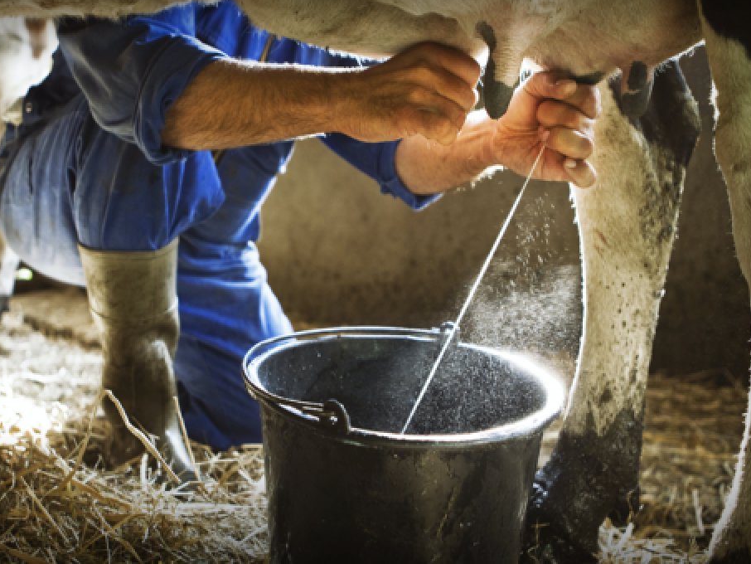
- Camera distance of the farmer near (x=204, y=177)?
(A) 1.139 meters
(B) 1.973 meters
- A
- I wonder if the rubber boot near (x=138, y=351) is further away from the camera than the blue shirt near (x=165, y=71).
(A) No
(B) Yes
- B
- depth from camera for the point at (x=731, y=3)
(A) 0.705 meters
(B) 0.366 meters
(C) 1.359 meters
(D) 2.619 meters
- A
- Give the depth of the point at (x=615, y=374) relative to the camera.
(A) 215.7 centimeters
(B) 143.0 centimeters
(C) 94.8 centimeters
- C
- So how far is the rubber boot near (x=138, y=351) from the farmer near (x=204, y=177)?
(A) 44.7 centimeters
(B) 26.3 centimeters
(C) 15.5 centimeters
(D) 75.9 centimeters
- B
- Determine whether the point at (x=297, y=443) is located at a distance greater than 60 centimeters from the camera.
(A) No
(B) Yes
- B
